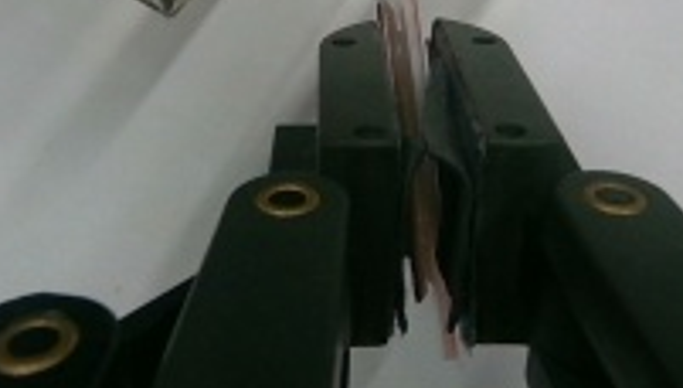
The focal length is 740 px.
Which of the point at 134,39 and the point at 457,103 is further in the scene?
the point at 134,39

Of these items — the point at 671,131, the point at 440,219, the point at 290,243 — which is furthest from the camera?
the point at 671,131

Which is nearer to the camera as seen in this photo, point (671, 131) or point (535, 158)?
point (535, 158)

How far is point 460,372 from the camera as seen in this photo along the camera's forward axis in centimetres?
11.2

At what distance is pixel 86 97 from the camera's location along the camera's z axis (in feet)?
0.41

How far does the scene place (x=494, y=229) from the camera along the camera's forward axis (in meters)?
0.08

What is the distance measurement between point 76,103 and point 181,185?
2.4 centimetres

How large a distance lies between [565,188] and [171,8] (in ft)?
0.17

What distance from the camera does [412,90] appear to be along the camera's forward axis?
0.340 ft

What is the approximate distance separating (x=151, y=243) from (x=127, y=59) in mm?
33

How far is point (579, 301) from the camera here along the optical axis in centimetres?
6.9

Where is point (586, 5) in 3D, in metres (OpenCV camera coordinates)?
(0.043, -0.033, 0.126)

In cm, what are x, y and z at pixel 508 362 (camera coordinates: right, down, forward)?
(2.5, 2.5, 11.2)

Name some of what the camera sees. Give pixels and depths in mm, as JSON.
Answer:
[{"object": "thin pinkish strip", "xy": [409, 35], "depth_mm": 112}]

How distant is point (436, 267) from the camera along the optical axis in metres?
0.09

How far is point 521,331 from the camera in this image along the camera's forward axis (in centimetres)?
8.6

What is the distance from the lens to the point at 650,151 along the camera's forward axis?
11.9 centimetres
